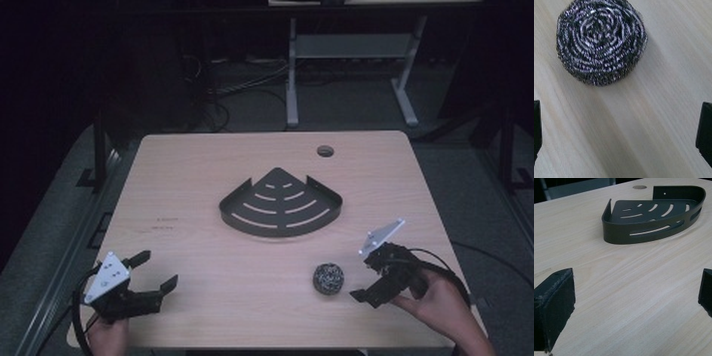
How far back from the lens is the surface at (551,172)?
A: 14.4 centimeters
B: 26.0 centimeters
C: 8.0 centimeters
A

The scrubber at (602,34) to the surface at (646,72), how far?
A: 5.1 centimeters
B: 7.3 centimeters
A

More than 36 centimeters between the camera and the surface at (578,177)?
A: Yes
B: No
B

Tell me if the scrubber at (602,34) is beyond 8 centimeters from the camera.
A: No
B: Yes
B

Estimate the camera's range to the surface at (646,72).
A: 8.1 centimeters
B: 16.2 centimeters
B

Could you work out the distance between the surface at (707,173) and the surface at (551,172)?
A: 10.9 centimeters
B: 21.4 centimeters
A

